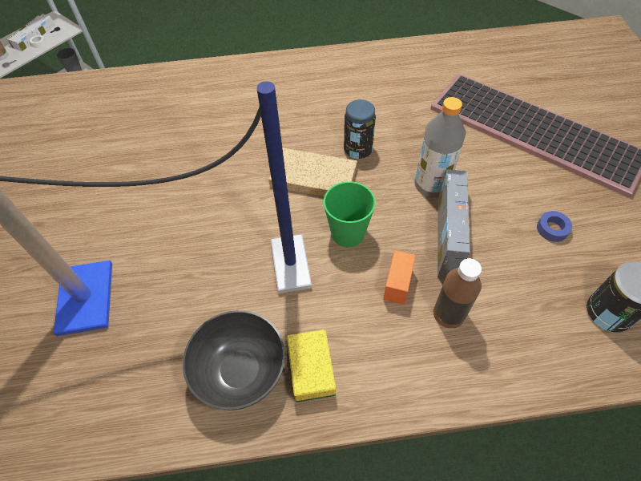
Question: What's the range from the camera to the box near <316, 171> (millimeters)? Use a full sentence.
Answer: The box near <316, 171> has a depth from the camera of 980 millimetres.

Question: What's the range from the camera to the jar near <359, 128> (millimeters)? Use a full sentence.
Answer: The jar near <359, 128> has a depth from the camera of 949 millimetres.

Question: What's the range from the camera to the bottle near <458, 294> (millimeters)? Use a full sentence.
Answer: The bottle near <458, 294> has a depth from the camera of 727 millimetres.

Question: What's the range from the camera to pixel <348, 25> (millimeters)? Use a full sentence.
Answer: Pixel <348, 25> has a depth from the camera of 2594 millimetres.

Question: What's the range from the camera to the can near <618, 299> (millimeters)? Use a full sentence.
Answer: The can near <618, 299> has a depth from the camera of 745 millimetres.

